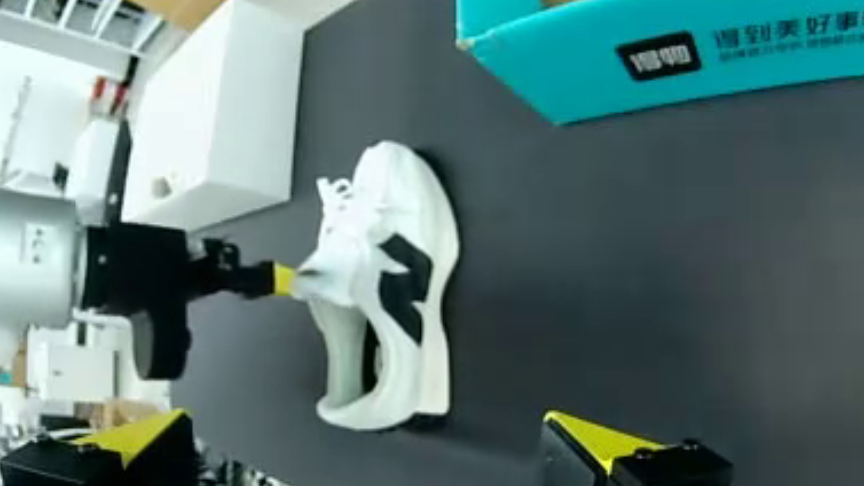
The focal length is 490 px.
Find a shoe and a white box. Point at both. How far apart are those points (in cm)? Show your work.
Shoe: pixel (374, 276), depth ≈ 43.2 cm
White box: pixel (211, 161), depth ≈ 60.3 cm
Gap in the image plane ≈ 25.0 cm
Depth gap = 60.3 − 43.2 = 17.1 cm
Distance = √(gap in the image plane² + depth gap²) = √(25.0² + 17.1²) = 30.3 cm
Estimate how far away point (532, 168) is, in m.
0.429
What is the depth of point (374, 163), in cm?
49.5
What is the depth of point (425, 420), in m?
0.468
